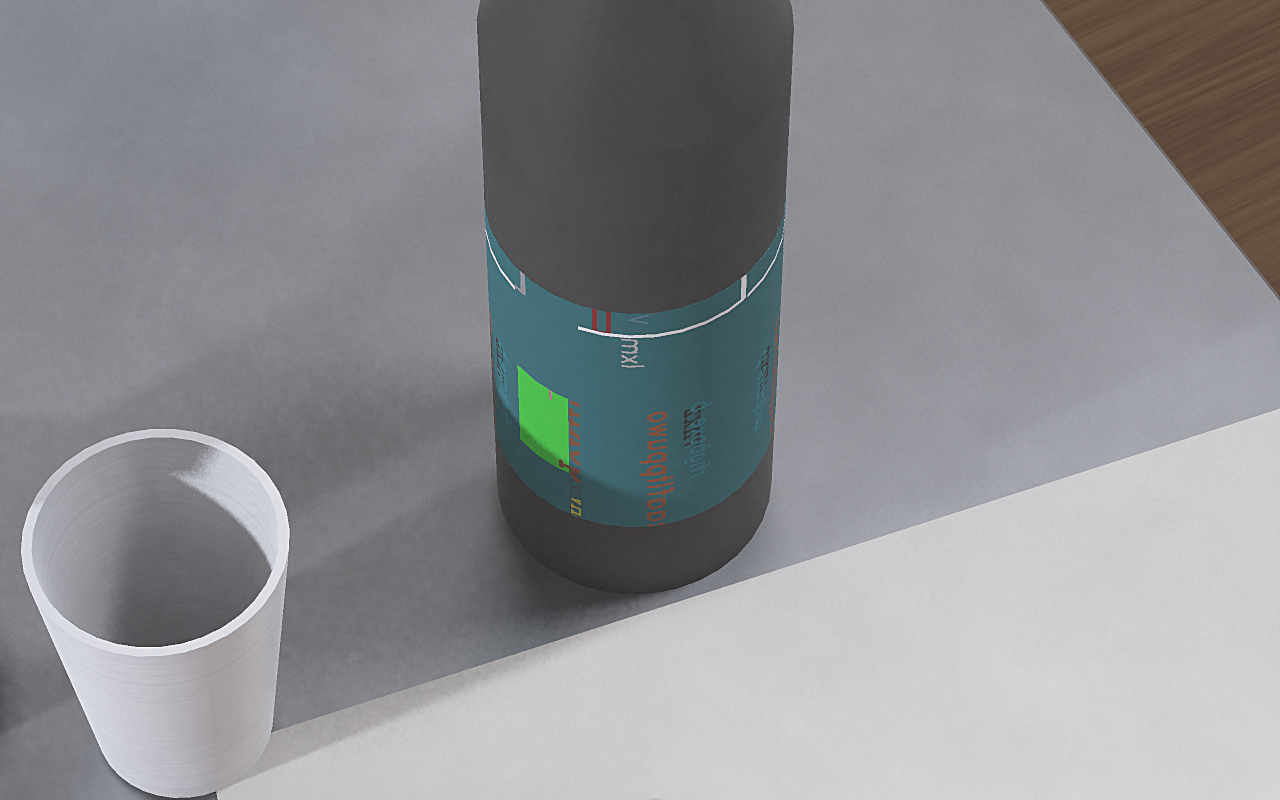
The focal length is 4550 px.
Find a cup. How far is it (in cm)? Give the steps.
Position in the image: (161, 581)
Opposite edges: (35, 600), (281, 623)
Size in pixels = √((281 - 35)² + (623 - 600)²) = 247 px
Physical size ≈ 7.2 cm
Depth = focal length · physical size / size in pixels = 4550 · 7.2 / 247 = 132.6 cm
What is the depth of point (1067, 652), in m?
1.417
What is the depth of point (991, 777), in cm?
139.3
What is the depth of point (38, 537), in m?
1.323
